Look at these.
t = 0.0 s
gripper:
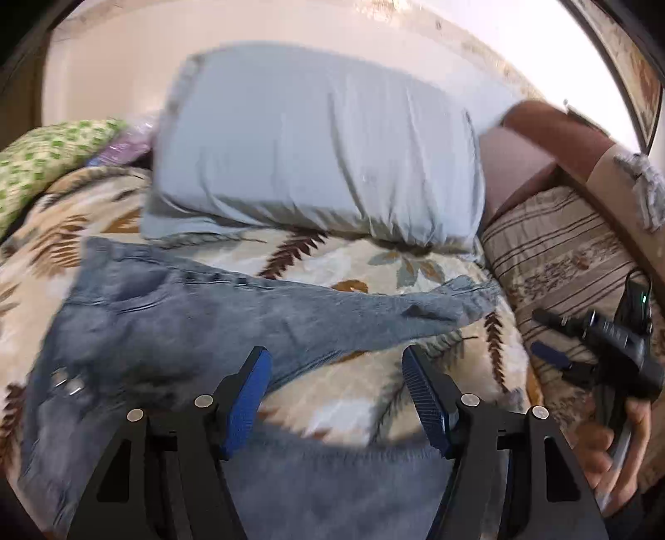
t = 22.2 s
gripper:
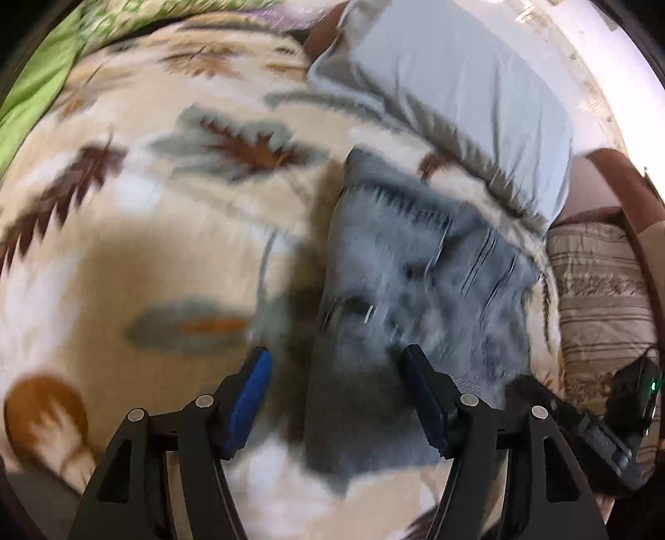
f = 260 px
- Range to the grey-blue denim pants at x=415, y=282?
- Around 15.2 centimetres
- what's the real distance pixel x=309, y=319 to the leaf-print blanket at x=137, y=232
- Around 12.7 centimetres
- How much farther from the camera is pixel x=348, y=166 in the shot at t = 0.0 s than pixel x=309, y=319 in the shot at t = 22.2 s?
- 15.7 centimetres
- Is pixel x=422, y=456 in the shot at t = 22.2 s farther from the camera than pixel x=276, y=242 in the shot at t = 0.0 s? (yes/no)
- No
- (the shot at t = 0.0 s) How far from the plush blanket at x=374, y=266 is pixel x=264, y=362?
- Around 26.6 centimetres
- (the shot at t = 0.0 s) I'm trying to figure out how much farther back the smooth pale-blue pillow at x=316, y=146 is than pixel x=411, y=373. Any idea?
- Around 19.7 centimetres
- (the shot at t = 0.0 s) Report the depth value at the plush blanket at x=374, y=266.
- Around 35.2 centimetres
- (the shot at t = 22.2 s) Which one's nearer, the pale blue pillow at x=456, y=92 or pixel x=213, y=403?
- Pixel x=213, y=403
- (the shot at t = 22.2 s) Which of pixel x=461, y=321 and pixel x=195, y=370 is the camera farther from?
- Pixel x=461, y=321
